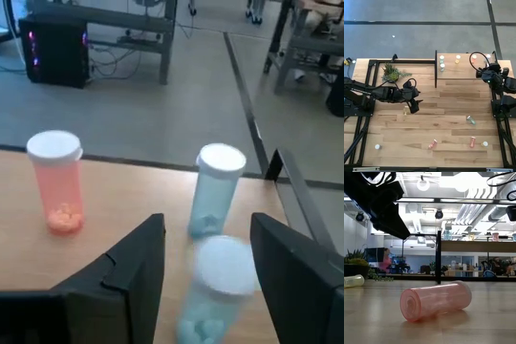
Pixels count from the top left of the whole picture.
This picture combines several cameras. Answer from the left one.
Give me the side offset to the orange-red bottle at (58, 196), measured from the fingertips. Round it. 0.08 meters to the left
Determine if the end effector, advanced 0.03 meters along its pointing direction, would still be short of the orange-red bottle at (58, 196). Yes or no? yes
